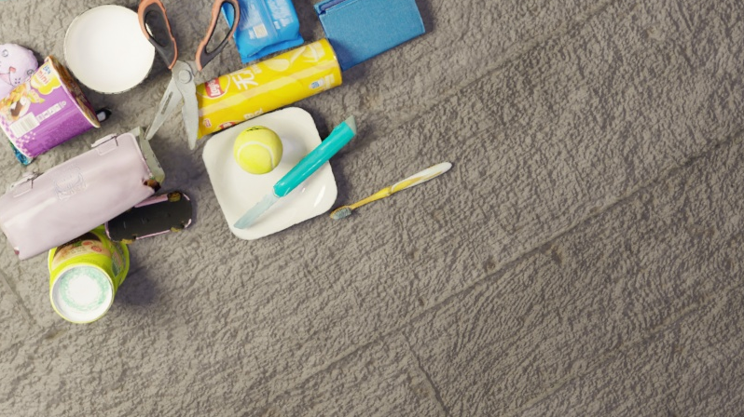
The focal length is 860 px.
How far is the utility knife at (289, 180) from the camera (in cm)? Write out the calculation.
Opposite edges: (240, 229), (356, 122)
True size across the view ≈ 21.6 cm
Size in the image = √((356 − 240)² + (229 − 122)²) = 158 px
Depth = focal length × true size ÷ size in the image = 860 × 21.6 ÷ 158 = 117.6 cm
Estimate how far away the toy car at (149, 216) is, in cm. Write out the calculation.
Opposite edges: (105, 228), (193, 206)
True size across the view ≈ 12.4 cm
Size in the image = √((193 − 105)² + (228 − 206)²) = 91 px
Depth = focal length × true size ÷ size in the image = 860 × 12.4 ÷ 91 = 117.2 cm
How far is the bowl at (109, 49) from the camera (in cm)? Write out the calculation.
Opposite edges: (63, 50), (155, 50)
True size across the view ≈ 12.1 cm
Size in the image = 155 − 63 = 92 px
Depth = focal length × true size ÷ size in the image = 860 × 12.1 ÷ 92 = 113.1 cm
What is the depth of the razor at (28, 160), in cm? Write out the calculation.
Opposite edges: (13, 150), (112, 114)
True size across the view ≈ 14.2 cm
Size in the image = √((112 − 13)² + (150 − 114)²) = 105 px
Depth = focal length × true size ÷ size in the image = 860 × 14.2 ÷ 105 = 116.3 cm
